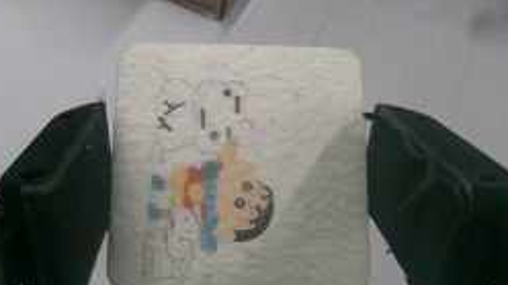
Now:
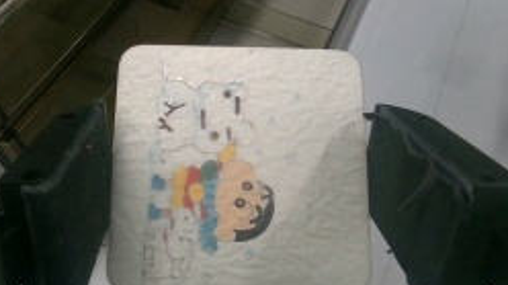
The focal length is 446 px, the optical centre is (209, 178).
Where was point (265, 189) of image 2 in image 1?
moved
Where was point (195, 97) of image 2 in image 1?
moved
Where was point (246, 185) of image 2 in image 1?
moved
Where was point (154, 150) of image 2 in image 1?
moved
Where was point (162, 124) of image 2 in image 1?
moved
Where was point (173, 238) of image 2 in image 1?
moved
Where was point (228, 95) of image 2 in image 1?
moved
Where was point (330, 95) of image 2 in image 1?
moved
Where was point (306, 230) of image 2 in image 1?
moved
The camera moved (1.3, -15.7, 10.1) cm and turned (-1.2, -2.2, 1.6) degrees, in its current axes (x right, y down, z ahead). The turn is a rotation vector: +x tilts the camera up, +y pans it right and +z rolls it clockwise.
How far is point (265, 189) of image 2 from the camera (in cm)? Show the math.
Same point in image 1: it moved, so can't triangulate
Depth by eye ≈ 9.4 cm
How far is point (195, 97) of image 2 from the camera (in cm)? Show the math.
Same point in image 1: it moved, so can't triangulate
Depth by eye ≈ 10.0 cm
